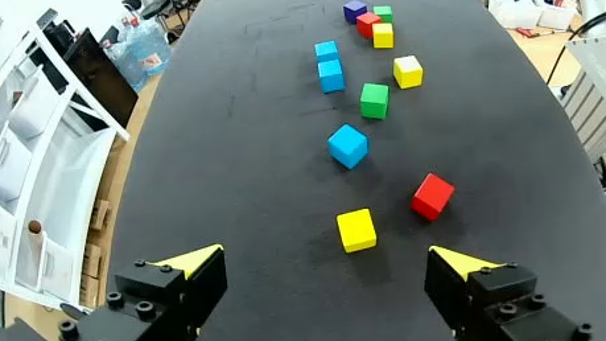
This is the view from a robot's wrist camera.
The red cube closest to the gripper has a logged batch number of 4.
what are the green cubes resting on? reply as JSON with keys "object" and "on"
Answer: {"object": "green cubes", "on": "dark table"}
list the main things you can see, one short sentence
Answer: Colored cubes, a dark table, two black gripper fingers with yellow tips, a white shelf unit and some clear plastic water bottles.
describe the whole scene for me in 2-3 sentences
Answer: A robot gripper with its fingers spread apart is over a long dark table with colored cubes scattered across it. The cubes are red, yellow, green, blue and purple, with some bunched together at the far end. Off to the left there is a white shelf unit on a wood-toned floor.
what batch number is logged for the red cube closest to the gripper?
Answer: Its logged batch number is 4.
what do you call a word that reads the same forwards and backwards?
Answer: A palindrome
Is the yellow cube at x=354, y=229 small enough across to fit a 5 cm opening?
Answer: yes
